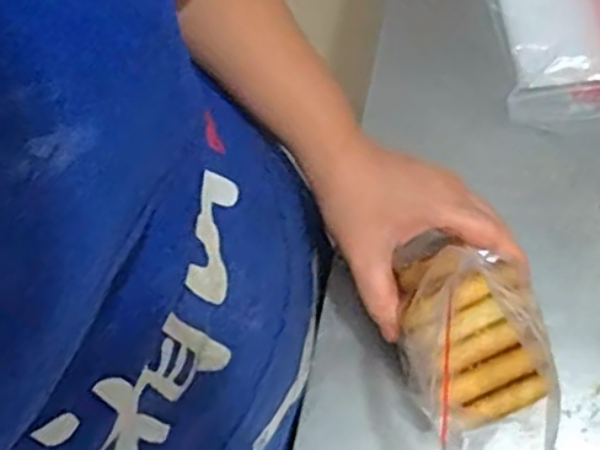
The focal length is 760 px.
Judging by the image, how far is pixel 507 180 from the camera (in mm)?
591

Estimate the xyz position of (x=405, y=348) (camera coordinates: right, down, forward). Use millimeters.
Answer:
(64, 73, 459)

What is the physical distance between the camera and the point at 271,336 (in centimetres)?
41.9

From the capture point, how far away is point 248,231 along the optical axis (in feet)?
1.396

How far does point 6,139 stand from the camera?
17.9cm

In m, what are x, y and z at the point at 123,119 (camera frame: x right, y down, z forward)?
(-0.047, -0.029, 0.216)

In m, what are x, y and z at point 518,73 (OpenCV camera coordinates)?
(0.178, -0.124, 0.592)

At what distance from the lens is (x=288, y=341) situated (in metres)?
0.434

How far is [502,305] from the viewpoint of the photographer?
17.41 inches

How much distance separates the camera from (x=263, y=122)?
459 mm

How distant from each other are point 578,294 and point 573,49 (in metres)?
0.188

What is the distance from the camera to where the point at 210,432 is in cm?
39.2

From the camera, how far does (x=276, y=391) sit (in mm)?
437
